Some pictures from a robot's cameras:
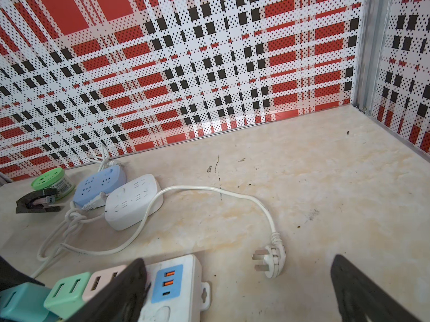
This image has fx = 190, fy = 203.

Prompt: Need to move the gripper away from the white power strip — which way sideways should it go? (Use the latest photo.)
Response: right

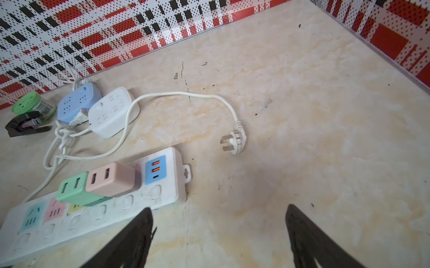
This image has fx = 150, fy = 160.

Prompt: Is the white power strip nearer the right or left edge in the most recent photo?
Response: left

